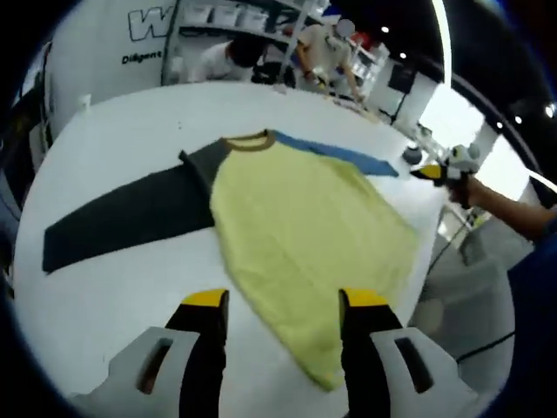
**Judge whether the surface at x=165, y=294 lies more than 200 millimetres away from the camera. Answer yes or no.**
no

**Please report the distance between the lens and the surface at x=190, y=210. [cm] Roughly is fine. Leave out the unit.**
15

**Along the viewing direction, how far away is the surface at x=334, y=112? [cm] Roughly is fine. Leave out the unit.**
47

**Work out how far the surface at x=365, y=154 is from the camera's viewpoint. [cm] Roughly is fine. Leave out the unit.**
56

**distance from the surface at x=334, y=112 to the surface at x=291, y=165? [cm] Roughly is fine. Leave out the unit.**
33

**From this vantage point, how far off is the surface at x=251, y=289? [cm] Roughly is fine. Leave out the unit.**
18

